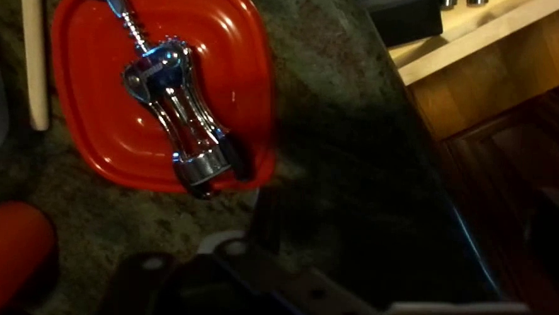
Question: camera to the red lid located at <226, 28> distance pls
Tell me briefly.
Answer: Looks like 31.2 centimetres.

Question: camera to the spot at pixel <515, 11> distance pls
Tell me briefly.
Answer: Looks like 36.2 centimetres.

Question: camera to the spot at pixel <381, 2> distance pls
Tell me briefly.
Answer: Looks like 40.8 centimetres.

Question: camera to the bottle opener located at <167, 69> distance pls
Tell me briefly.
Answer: Looks like 31.1 centimetres.

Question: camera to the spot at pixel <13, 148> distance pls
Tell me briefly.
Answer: Looks like 39.1 centimetres.

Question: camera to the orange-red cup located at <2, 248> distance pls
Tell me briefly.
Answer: Looks like 35.7 centimetres.

